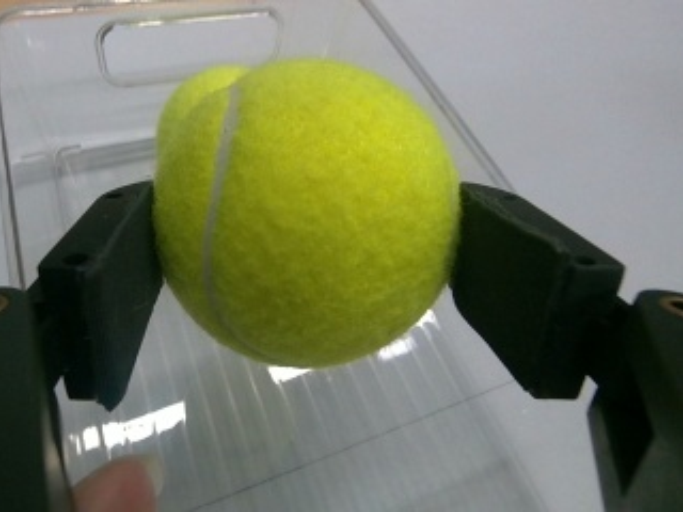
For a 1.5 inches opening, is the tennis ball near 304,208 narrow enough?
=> No
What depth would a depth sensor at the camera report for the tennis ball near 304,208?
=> 3.2 inches
